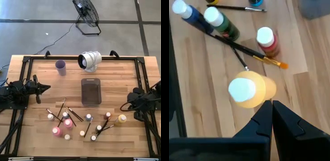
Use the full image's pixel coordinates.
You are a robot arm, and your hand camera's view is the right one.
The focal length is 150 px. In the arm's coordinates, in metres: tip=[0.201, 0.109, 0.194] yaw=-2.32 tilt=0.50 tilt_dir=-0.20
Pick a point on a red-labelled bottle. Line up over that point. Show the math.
Red-labelled bottle: pixel (268, 41)
Where the gripper would land: (292, 95)
Error right in the image ≈ -0.028 m
Error up in the image ≈ 0.087 m
Image right, in the arm's axes = (cos(yaw), sin(yaw)) = (cos(-2.32), sin(-2.32)) = (-0.681, -0.732)
Image up, in the arm's axes = (-sin(yaw), cos(yaw)) = (0.732, -0.681)
Move = error right · image right + error up · image up = -0.028 · (-0.681, -0.732) + 0.087 · (0.732, -0.681) = (0.083, -0.039) m
Goal = tip + move = (0.201, 0.109) + (0.083, -0.039) = (0.284, 0.070) m
Distance to move = √(0.083² + (-0.039)²) = 0.092 m
Lined up already (within 0.02 m)? 0.092 ≥ 0.02, so no
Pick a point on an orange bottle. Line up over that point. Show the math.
Orange bottle: pixel (253, 91)
Where the gripper would land: (292, 95)
Error right in the image ≈ -0.033 m
Error up in the image ≈ 0.010 m
Image right, in the arm's axes = (cos(yaw), sin(yaw)) = (cos(-2.32), sin(-2.32)) = (-0.681, -0.732)
Image up, in the arm's axes = (-sin(yaw), cos(yaw)) = (0.732, -0.681)
Move = error right · image right + error up · image up = -0.033 · (-0.681, -0.732) + 0.010 · (0.732, -0.681) = (0.030, 0.017) m
Goal = tip + move = (0.201, 0.109) + (0.030, 0.017) = (0.231, 0.126) m
Distance to move = √(0.030² + 0.017²) = 0.034 m
Lined up already (within 0.02 m)? 0.034 ≥ 0.02, so no
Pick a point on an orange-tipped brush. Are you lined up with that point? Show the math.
Orange-tipped brush: pixel (261, 57)
Where the gripper would land: (292, 95)
Error right in the image ≈ -0.064 m
Error up in the image ≈ 0.084 m
Image right, in the arm's axes = (cos(yaw), sin(yaw)) = (cos(-2.32), sin(-2.32)) = (-0.681, -0.732)
Image up, in the arm's axes = (-sin(yaw), cos(yaw)) = (0.732, -0.681)
Move = error right · image right + error up · image up = -0.064 · (-0.681, -0.732) + 0.084 · (0.732, -0.681) = (0.105, -0.010) m
Goal = tip + move = (0.201, 0.109) + (0.105, -0.010) = (0.306, 0.099) m
Distance to move = √(0.105² + (-0.010)²) = 0.105 m
Lined up (within 0.02 m)? 0.105 ≥ 0.02, so no
